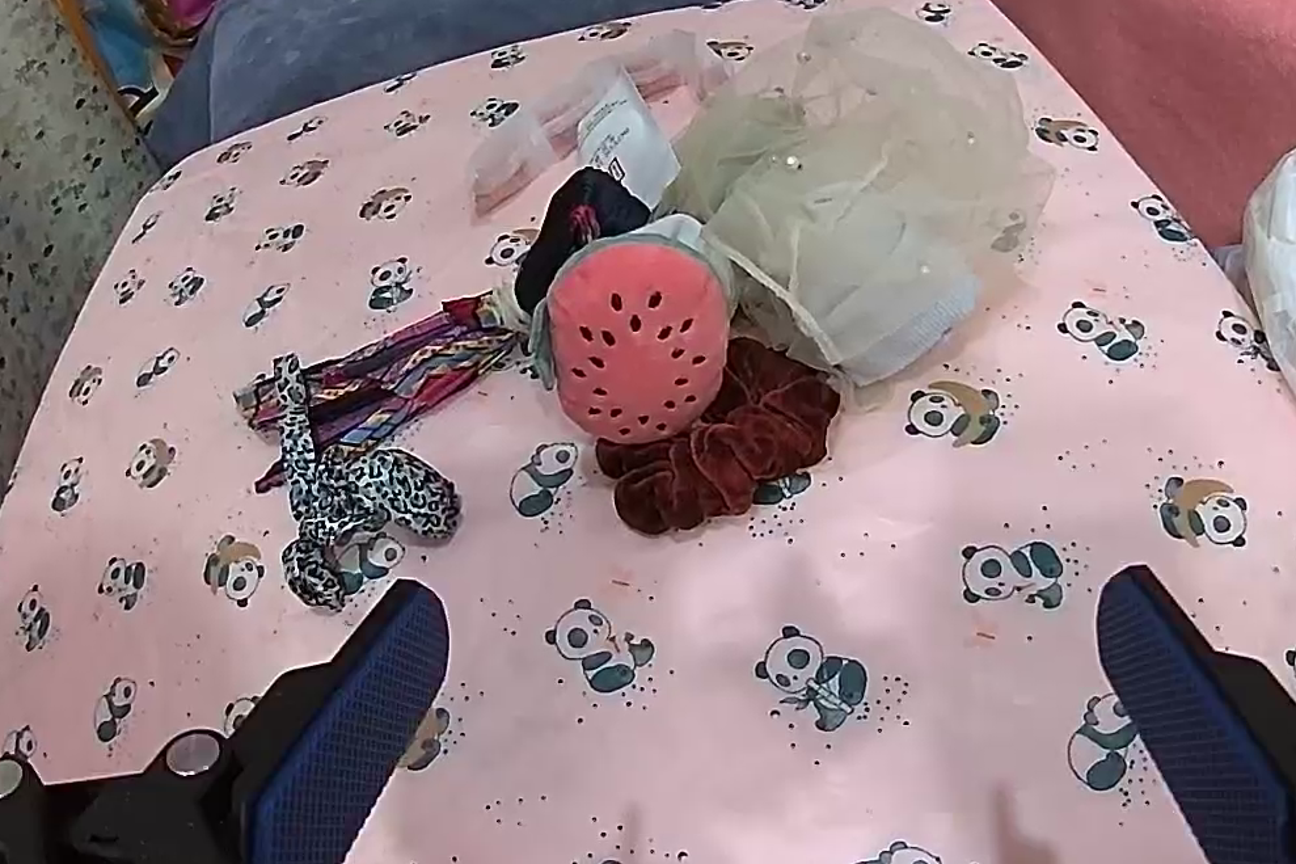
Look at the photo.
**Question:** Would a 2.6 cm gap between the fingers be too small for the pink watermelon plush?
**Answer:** Yep.

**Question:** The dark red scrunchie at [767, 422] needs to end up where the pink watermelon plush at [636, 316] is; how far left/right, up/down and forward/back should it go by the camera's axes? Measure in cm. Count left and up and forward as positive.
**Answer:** [+3.9, +3.5, -3.2]

